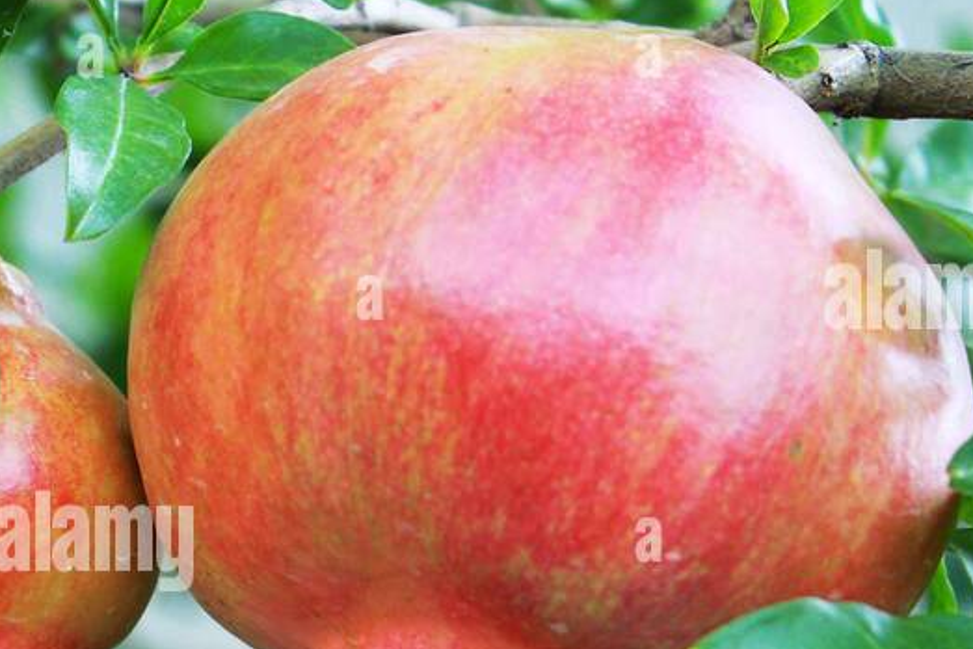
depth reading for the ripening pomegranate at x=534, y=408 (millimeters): 368
